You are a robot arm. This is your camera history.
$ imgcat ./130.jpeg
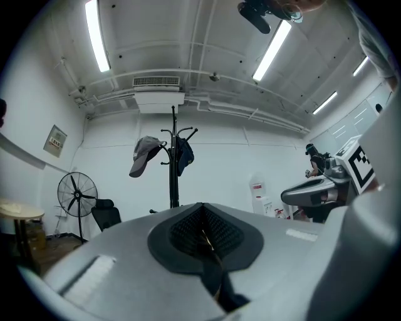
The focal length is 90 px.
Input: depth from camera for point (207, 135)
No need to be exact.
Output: The scene depth at point (207, 135) is 2.1 m.
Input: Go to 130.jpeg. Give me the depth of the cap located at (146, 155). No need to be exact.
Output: Relative to the camera, the cap located at (146, 155) sits at a depth of 0.5 m.
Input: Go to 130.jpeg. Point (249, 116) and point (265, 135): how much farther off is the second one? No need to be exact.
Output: Subtracting the depth of point (249, 116) from that of point (265, 135) gives 0.5 m.
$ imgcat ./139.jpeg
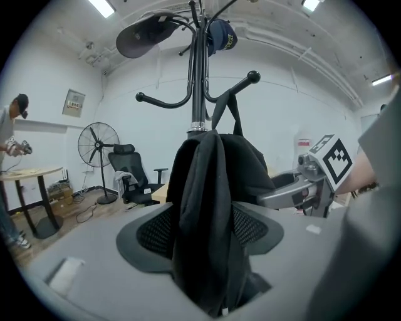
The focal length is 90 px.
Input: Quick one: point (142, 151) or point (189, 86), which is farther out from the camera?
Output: When point (189, 86) and point (142, 151) are compared by camera distance, the farther is point (142, 151).
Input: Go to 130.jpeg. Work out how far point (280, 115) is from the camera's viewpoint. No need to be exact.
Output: Point (280, 115) appears at a camera distance of 2.4 m.
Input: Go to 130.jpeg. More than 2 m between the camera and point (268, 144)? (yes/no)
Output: yes
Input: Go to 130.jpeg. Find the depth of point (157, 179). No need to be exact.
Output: From the lens, point (157, 179) is about 1.5 m away.
